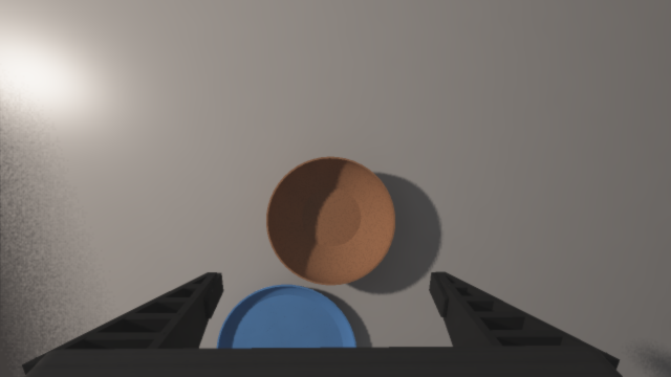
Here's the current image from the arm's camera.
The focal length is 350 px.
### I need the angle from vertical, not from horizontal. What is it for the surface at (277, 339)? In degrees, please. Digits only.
90

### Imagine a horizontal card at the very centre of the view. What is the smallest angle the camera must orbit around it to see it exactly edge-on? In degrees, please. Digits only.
88

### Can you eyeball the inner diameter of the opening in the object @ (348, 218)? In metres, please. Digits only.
0.122

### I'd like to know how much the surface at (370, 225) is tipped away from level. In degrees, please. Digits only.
36

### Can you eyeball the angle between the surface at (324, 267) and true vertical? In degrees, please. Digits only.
43

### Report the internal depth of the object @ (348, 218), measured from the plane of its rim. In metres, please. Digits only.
0.036

